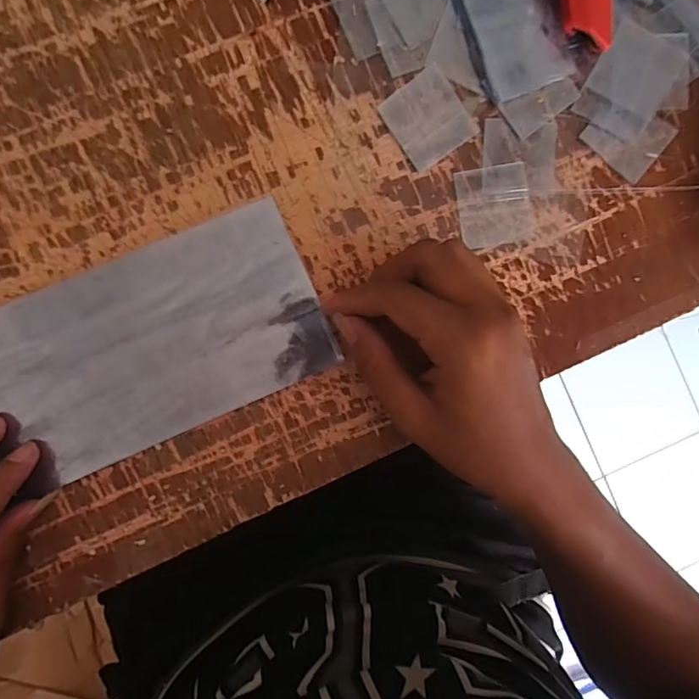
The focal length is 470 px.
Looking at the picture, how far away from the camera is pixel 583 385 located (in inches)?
59.41

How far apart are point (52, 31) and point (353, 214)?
0.20m

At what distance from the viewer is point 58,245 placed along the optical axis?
0.885 feet

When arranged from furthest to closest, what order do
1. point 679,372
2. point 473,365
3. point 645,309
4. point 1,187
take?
point 679,372
point 645,309
point 1,187
point 473,365

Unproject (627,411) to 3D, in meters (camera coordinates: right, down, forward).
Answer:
(0.839, 0.186, 1.421)

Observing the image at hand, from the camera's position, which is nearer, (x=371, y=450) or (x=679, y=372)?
(x=371, y=450)

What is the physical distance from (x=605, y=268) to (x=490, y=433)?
14.6 centimetres

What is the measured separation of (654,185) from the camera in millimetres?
299

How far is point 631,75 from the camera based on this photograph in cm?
28.8

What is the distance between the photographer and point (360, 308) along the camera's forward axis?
0.25m

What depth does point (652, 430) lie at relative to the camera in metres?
1.37

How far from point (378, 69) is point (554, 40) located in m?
0.11

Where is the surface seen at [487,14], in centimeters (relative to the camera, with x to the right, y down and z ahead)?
(8.0, -19.5, 27.6)

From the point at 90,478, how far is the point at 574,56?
0.39 metres

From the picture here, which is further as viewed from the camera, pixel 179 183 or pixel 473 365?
pixel 179 183

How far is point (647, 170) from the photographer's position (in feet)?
0.98

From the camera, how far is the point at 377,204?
0.935 feet

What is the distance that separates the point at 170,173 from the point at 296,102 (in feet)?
0.28

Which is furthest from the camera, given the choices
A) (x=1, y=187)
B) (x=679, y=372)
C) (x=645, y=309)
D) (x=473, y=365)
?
(x=679, y=372)

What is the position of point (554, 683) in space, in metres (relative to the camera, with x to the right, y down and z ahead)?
(0.144, 0.234, 0.329)

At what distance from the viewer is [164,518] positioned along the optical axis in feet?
0.92

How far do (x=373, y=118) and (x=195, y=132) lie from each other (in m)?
0.10
